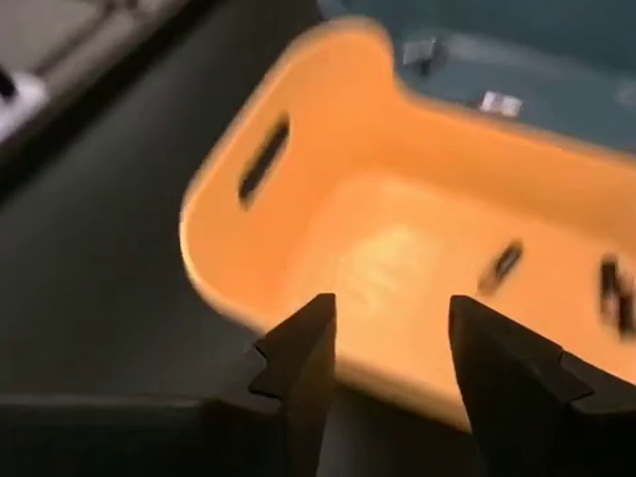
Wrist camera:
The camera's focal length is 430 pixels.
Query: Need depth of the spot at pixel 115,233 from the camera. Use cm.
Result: 35.9
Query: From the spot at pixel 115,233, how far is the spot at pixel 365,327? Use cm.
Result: 21.7
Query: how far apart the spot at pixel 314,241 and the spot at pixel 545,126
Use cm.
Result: 26.0
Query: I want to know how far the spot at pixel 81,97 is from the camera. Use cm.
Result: 44.8
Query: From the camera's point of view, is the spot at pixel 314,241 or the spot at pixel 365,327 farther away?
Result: spot at pixel 314,241
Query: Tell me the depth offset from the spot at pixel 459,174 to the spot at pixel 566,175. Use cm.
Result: -4.2
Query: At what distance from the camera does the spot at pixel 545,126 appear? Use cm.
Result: 40.2
